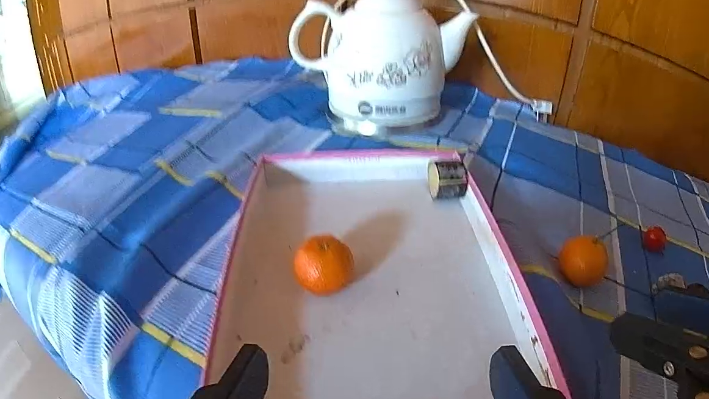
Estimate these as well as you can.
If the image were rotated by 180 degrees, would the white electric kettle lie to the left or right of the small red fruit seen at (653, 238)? Right
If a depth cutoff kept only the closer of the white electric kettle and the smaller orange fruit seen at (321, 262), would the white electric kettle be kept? No
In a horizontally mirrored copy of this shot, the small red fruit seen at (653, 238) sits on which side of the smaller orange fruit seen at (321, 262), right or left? Left
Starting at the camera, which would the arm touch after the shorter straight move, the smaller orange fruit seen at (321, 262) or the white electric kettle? The smaller orange fruit
